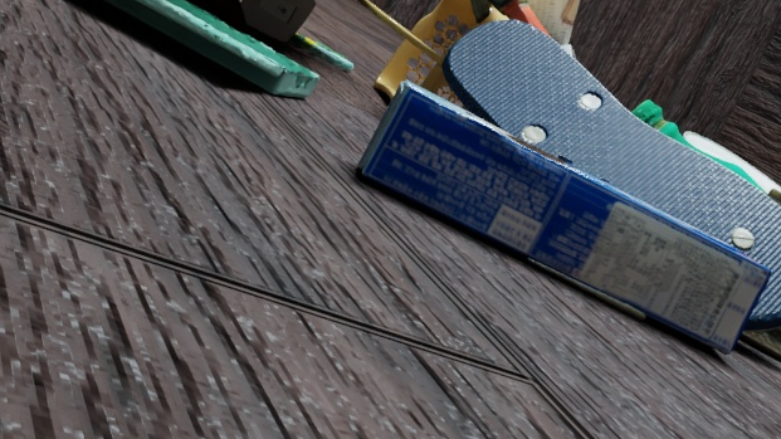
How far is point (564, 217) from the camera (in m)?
0.60
